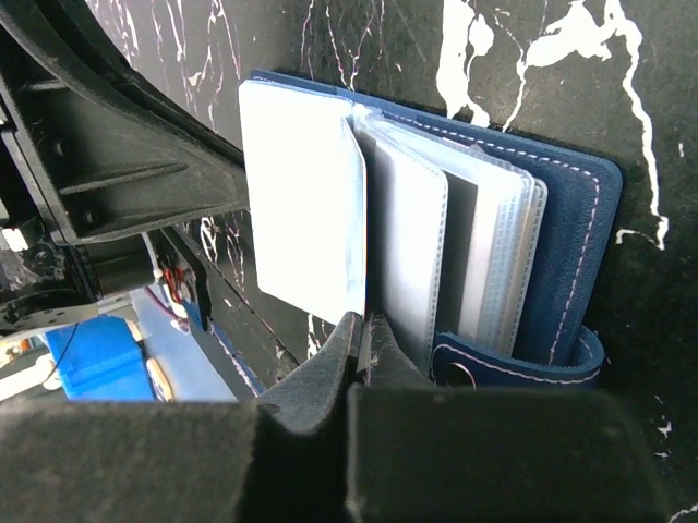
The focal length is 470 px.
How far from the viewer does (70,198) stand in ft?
0.650

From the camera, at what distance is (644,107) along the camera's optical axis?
8.7 cm

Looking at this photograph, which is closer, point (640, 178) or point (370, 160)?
point (640, 178)

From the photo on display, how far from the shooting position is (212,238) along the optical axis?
33.5cm

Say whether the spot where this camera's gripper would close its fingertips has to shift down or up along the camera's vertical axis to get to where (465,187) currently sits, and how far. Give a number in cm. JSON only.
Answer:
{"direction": "up", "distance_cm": 3.6}

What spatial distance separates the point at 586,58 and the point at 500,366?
0.227ft

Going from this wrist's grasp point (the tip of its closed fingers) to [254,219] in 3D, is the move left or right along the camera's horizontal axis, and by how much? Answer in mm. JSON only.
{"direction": "left", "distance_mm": 44}

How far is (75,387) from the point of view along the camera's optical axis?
2.429 ft

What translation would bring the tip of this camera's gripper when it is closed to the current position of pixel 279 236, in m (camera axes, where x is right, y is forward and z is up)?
(-0.032, 0.046, 0.029)

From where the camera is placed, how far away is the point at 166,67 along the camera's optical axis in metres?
0.301

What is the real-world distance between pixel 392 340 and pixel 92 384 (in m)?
0.775

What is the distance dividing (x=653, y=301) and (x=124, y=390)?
836 mm

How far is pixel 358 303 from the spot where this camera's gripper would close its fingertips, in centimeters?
0.7

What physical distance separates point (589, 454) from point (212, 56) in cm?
25.7

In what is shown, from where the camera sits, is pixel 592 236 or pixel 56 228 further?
pixel 56 228

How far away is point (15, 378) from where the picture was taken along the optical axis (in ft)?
4.205

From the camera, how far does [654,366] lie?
100 mm

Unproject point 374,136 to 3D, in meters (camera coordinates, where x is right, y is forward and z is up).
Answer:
(0.007, 0.135, 0.035)

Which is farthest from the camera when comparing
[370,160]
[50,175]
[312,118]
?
[50,175]

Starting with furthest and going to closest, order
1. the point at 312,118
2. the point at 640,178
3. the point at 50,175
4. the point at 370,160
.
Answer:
the point at 50,175 → the point at 312,118 → the point at 370,160 → the point at 640,178

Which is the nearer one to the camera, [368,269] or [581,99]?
[581,99]

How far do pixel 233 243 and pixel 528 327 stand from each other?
21.8 cm

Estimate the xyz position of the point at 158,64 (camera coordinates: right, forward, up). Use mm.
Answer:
(-121, 313, 126)

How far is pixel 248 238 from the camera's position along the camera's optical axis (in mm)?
277

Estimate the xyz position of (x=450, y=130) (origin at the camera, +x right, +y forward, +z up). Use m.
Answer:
(0.027, 0.125, 0.035)

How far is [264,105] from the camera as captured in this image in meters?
0.173

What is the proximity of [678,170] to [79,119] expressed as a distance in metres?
0.200
